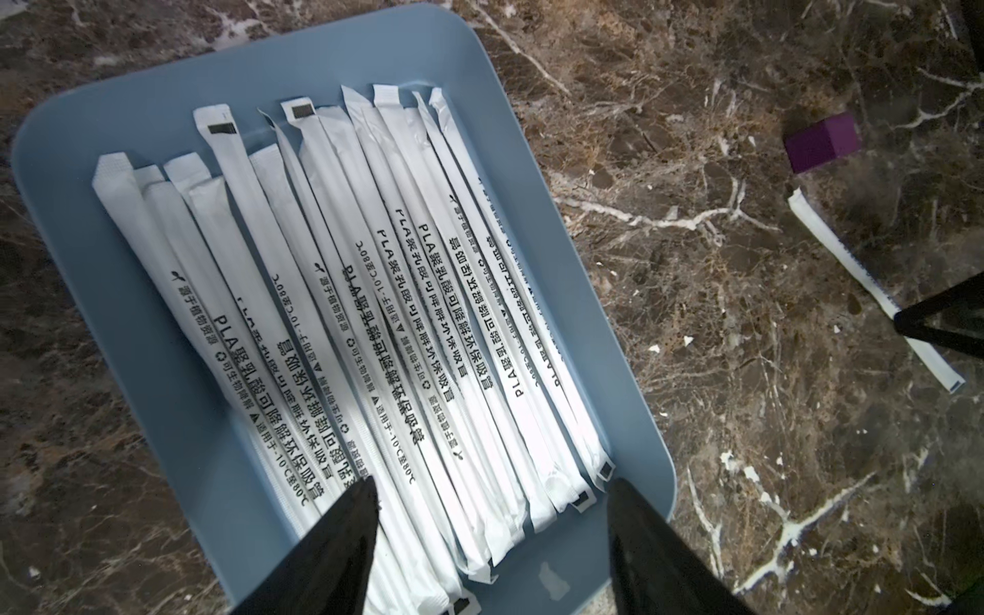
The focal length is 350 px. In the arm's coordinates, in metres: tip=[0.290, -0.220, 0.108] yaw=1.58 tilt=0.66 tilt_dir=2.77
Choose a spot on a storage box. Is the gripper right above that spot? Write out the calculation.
Storage box: pixel (122, 319)
Spot straight below the gripper: (437, 427)
Error right in the picture: about -0.125 m
Error up in the picture: about 0.047 m
Picture right, in the arm's axes = (cos(yaw), sin(yaw)) = (cos(1.58), sin(1.58)) = (-0.009, 1.000)
Picture up, in the arm's axes = (-sin(yaw), cos(yaw)) = (-1.000, -0.009)
Move = error right * picture right + error up * picture up = -0.125 * (-0.009, 1.000) + 0.047 * (-1.000, -0.009) = (-0.046, -0.125) m
Goal = tip + move = (0.290, -0.220) + (-0.046, -0.125) = (0.244, -0.345) m
Length of the move = sqrt((-0.046)^2 + (-0.125)^2) = 0.133 m
Lined up (within 0.02 m)? 0.133 >= 0.02, so no
